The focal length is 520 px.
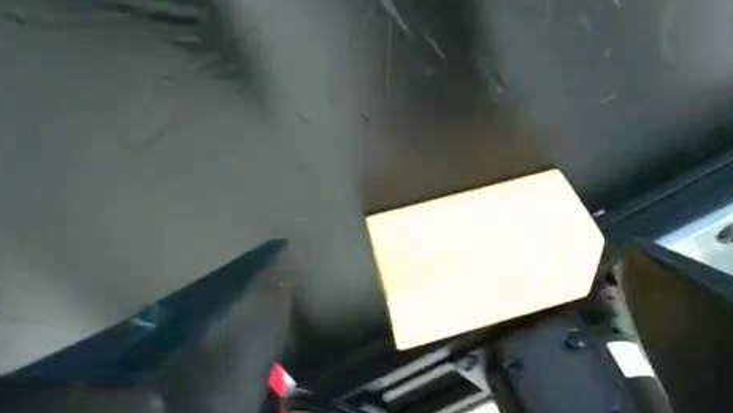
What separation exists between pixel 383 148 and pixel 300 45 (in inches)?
1.42

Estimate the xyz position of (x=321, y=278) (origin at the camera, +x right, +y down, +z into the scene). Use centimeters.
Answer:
(-1.4, 2.3, 16.8)

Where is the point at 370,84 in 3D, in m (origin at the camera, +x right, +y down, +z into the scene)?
(0.001, -0.028, 0.121)

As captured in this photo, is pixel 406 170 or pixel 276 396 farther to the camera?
pixel 276 396

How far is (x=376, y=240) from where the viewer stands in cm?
14.8

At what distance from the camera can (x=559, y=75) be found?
0.424 feet

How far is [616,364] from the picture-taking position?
15.5 cm

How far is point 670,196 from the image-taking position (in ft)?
0.556

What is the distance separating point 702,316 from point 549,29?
0.239ft

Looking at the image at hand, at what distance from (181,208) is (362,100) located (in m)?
0.054

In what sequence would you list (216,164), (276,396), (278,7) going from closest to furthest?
(278,7) → (216,164) → (276,396)

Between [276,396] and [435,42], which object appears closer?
[435,42]

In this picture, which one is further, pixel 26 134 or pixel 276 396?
pixel 276 396

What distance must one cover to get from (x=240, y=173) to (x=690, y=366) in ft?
0.342

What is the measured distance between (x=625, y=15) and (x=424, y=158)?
0.062m

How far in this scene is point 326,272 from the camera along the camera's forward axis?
0.167m

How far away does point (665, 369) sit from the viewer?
90 mm

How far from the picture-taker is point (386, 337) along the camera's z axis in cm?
19.9

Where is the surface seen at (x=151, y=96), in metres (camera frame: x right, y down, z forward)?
(-0.045, -0.023, 0.113)

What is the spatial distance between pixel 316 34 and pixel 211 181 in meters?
0.047

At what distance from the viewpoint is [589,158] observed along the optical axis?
0.154m

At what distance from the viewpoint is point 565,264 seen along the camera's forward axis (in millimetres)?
141

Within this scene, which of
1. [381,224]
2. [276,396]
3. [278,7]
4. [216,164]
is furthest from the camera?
[276,396]
